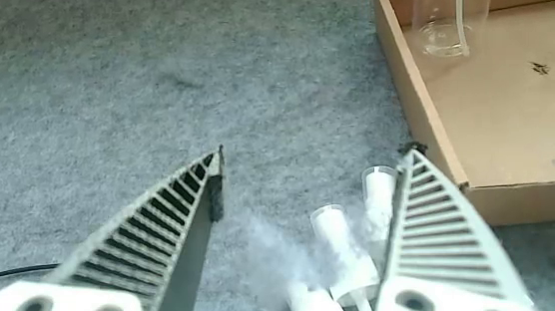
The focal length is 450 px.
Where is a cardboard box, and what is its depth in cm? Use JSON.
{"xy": [480, 110], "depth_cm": 25.4}
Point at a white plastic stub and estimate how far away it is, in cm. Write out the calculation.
Location: (356, 275)
Edges: (332, 206), (356, 290)
Apparent size = sqrt((356 - 332)^2 + (290 - 206)^2) = 87 px
Physical size ≈ 4.0 cm
Depth = focal length * physical size / apparent size = 450 * 4.0 / 87 = 20.7 cm
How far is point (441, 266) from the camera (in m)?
0.082
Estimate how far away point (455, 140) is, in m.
0.244
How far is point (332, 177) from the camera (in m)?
0.246
